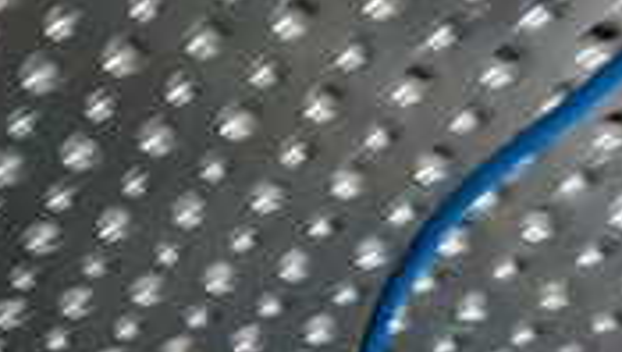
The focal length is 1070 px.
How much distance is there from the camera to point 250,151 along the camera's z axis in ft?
0.809

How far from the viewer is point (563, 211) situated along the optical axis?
0.241m

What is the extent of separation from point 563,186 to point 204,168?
0.082 metres

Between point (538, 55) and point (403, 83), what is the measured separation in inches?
1.15

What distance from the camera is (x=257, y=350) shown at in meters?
0.274

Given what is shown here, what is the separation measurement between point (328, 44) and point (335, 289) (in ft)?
0.208

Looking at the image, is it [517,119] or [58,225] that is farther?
[58,225]

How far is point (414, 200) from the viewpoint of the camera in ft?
0.807

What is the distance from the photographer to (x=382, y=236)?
25.3 centimetres

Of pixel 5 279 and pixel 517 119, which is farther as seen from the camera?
pixel 5 279

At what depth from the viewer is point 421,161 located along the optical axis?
9.47 inches

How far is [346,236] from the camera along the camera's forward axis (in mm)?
254

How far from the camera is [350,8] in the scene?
22.6 cm

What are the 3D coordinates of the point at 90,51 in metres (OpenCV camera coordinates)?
(-0.048, -0.027, 0.241)

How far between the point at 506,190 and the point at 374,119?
34mm

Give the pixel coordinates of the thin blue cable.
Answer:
(606, 72)

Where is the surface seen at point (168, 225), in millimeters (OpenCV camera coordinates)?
(-34, 12, 260)

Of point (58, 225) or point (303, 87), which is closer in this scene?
point (303, 87)
